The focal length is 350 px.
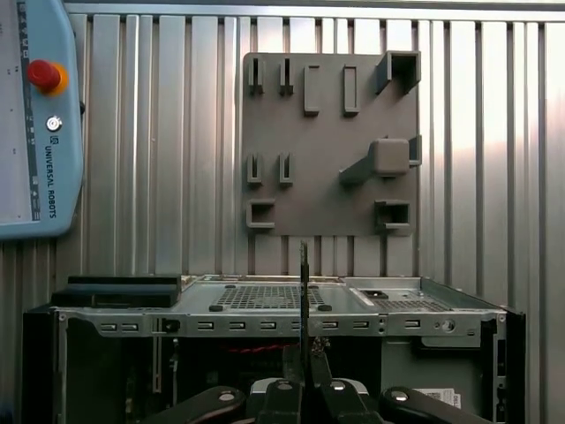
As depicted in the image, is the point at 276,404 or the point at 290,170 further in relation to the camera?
the point at 290,170

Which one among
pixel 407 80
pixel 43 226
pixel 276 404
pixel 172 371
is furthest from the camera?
pixel 407 80

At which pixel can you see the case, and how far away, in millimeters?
[265, 300], 289 millimeters

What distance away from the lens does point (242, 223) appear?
416 millimetres

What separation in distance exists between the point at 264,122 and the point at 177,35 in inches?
5.94

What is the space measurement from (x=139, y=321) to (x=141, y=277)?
0.154ft

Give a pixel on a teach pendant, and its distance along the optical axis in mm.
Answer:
[35, 177], 383 mm

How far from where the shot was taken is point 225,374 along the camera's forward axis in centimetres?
40.0

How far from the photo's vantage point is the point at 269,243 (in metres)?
0.416

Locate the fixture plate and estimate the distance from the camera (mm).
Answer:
[327, 177], 414 mm

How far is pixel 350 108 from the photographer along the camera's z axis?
0.405 metres

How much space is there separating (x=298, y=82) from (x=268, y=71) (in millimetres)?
38

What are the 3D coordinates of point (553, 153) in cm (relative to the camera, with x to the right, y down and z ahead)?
(33.6, -7.8, 42.7)

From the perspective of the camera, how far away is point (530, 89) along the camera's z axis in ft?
1.405

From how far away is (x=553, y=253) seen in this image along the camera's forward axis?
0.424 m

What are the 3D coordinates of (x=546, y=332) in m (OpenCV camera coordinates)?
(0.324, 0.141, 0.422)

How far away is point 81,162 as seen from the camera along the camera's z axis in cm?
38.5

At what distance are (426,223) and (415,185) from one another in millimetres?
48

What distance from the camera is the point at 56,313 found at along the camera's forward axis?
24.8 centimetres

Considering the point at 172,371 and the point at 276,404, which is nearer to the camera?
the point at 276,404
